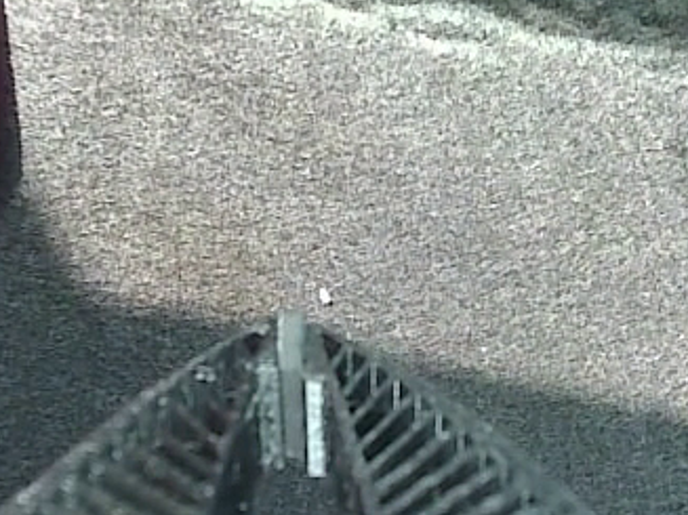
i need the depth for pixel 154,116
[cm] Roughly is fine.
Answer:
20 cm
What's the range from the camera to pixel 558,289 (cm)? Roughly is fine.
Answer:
21 cm
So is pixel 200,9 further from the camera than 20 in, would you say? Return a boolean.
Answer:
false
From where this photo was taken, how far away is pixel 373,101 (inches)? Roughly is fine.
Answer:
8 in
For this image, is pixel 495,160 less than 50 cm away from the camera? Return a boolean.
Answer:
true
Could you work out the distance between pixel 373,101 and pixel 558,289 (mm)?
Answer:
58 mm
